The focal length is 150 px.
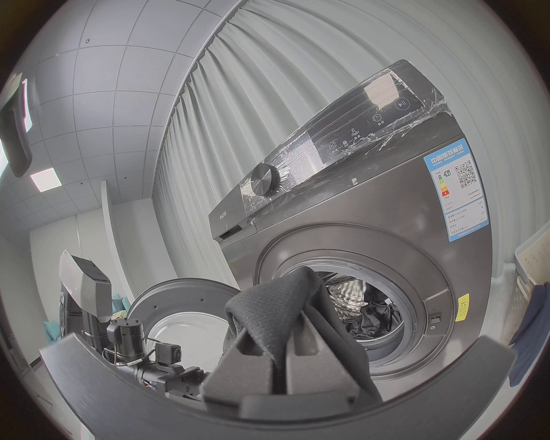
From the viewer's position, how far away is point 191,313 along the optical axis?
0.996 feet

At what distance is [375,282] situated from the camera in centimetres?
19.3

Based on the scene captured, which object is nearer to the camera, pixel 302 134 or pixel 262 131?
pixel 302 134

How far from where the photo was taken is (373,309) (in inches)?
16.45

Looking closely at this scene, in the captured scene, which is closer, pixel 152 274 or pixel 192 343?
pixel 192 343

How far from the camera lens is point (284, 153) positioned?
0.776 ft

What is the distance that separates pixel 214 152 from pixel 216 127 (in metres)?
0.216

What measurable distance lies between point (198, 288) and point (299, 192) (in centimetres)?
32.9

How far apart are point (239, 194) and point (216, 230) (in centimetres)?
16.6

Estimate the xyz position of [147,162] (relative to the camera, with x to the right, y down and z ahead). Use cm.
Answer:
(-259.4, -115.2, 232.0)

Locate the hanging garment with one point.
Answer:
(275, 312)

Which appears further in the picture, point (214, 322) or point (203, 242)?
point (203, 242)

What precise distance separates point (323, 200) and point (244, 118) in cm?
103.6

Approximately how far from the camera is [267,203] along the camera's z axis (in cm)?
26.9

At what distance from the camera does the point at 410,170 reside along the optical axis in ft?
0.436

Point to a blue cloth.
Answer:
[530, 332]

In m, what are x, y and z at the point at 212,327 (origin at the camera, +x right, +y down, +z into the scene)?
(-0.160, 0.271, 0.306)

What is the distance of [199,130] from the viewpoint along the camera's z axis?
1259 millimetres

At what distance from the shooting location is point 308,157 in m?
0.207
